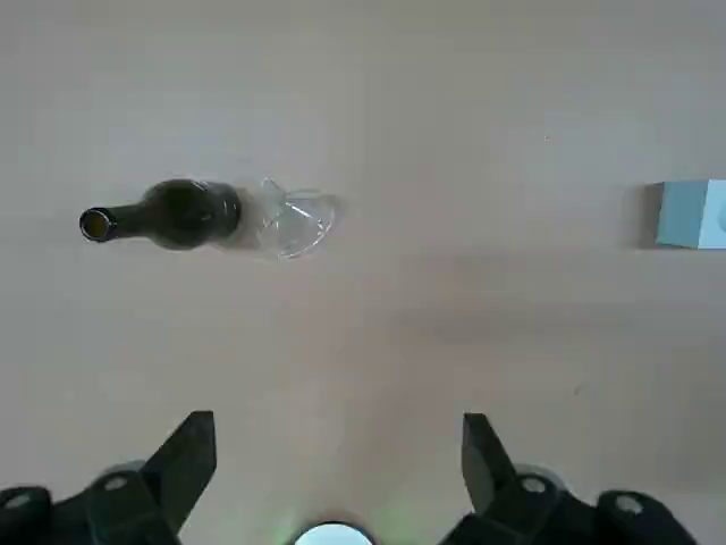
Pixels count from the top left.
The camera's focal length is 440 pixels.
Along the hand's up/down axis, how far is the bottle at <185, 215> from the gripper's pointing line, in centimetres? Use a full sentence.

Aligning the fingers with the bottle at <185, 215>, as seen in the wrist camera, takes a vertical move of 7.9 centimetres up.

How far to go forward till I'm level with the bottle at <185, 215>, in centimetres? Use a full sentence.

The bottle at <185, 215> lies ahead of the gripper tips, along the gripper axis, by 34.3 centimetres.

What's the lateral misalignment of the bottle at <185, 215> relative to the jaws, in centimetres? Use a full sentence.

Measured left/right from the fingertips, the bottle at <185, 215> sits 19.8 centimetres to the left.

